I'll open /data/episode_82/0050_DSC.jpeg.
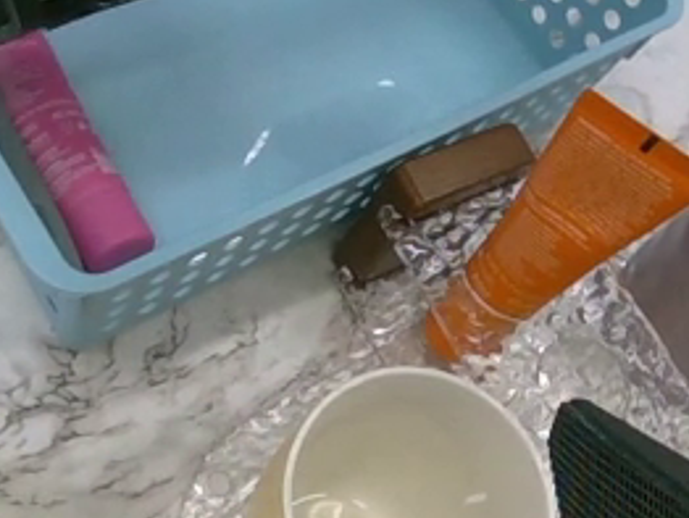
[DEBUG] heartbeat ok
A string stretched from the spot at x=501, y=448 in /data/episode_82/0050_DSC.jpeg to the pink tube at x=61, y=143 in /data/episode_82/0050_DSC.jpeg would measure 20.0 cm.
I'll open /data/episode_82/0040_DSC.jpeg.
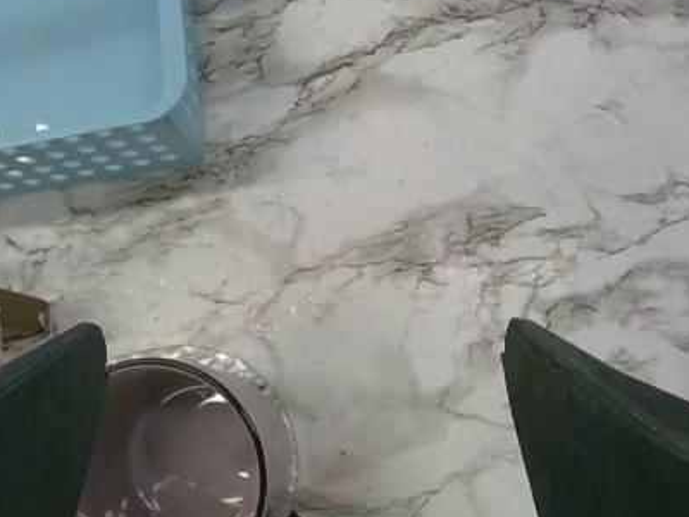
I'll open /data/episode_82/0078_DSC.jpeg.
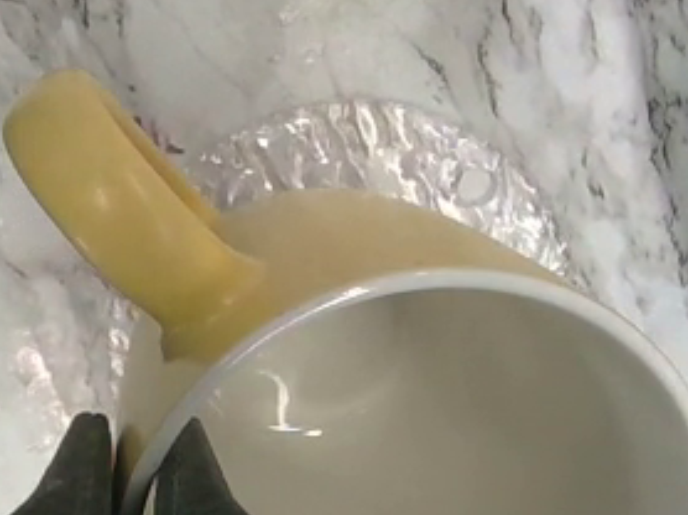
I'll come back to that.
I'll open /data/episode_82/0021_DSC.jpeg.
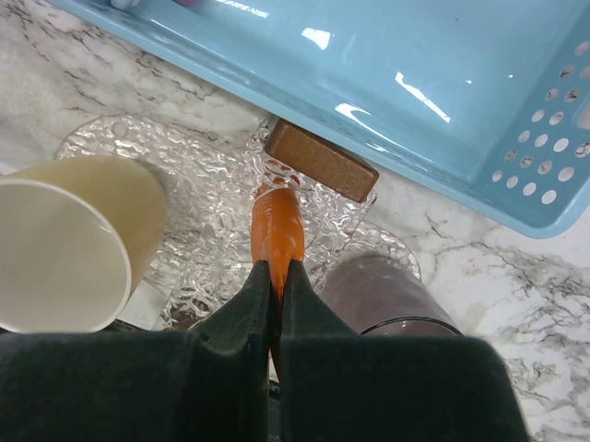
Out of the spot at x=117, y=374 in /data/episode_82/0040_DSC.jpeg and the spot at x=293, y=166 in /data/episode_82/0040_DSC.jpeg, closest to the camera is the spot at x=117, y=374 in /data/episode_82/0040_DSC.jpeg.
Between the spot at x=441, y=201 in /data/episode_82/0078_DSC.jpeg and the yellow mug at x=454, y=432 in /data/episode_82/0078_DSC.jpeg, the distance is 7.3 cm.
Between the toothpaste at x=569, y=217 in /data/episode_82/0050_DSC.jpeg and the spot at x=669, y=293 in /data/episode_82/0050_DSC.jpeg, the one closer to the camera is the toothpaste at x=569, y=217 in /data/episode_82/0050_DSC.jpeg.
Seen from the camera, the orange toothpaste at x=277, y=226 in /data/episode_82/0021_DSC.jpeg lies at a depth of 16.3 cm.
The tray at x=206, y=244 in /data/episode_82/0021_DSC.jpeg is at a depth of 27.5 cm.
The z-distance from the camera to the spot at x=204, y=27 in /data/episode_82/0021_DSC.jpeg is 22.3 cm.
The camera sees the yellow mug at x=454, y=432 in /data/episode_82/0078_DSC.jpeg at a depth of 18.6 cm.
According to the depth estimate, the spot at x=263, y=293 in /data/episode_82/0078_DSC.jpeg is 12.2 cm from the camera.
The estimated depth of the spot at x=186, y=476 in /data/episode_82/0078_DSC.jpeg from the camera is 11.0 cm.
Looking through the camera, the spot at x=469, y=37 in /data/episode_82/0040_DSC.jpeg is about 36.7 cm away.
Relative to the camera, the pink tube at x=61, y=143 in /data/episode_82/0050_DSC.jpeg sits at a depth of 39.0 cm.
